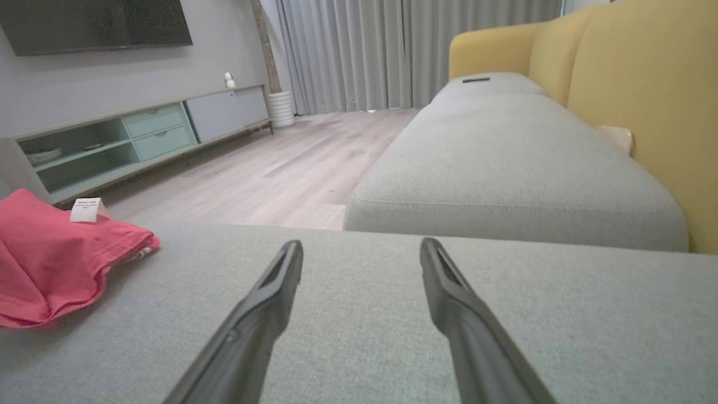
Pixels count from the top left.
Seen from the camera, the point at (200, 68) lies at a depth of 2.7 metres.
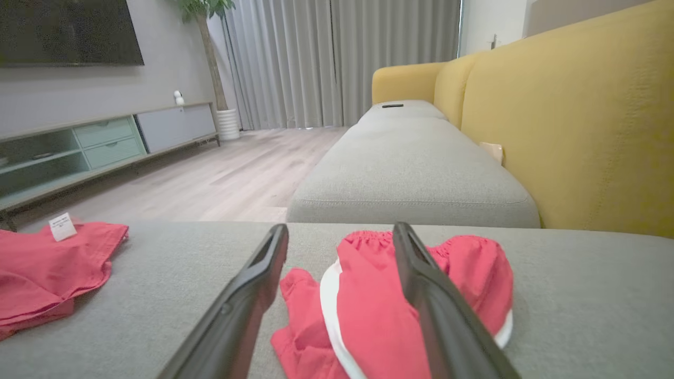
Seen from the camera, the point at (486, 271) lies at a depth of 0.2 metres.
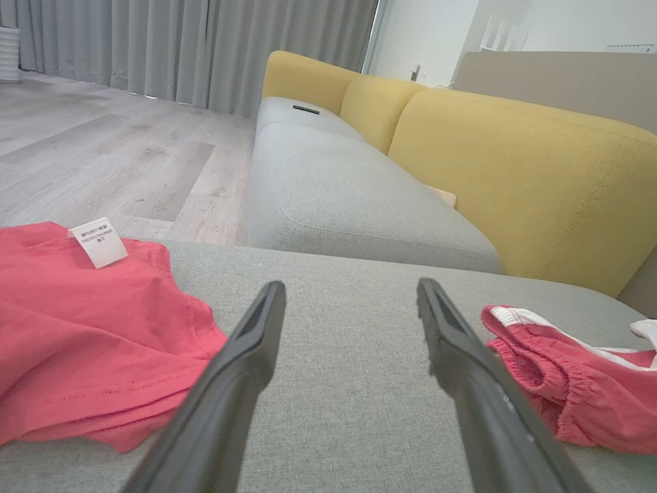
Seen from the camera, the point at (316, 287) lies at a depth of 0.4 metres.
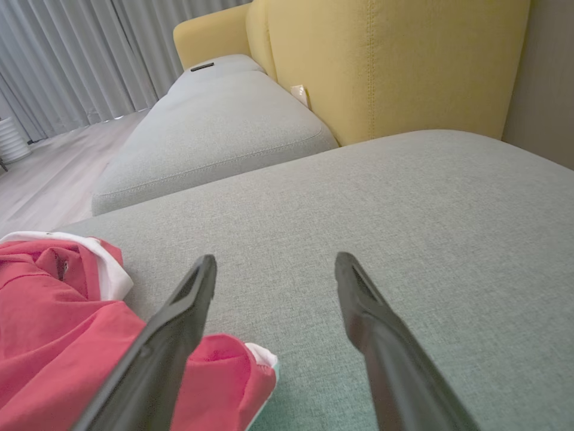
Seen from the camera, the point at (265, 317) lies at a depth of 0.2 metres.
